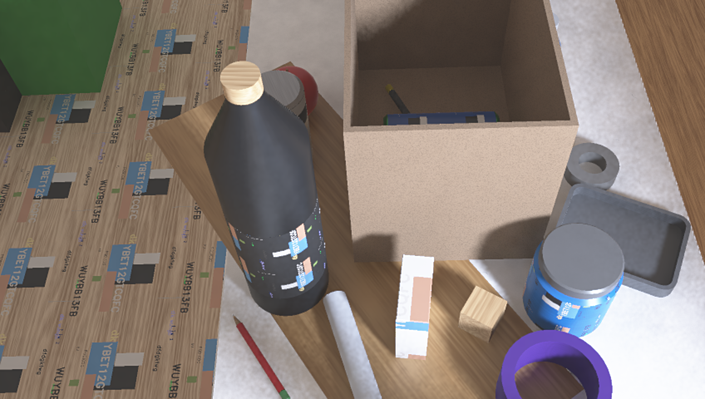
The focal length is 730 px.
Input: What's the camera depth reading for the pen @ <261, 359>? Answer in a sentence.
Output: It's roughly 0.73 metres from the lens.
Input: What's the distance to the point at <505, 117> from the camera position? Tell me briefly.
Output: Somewhere near 0.91 metres.
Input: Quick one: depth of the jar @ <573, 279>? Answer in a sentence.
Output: It's about 0.67 metres away.
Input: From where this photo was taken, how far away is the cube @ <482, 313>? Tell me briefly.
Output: About 0.72 metres from the camera.
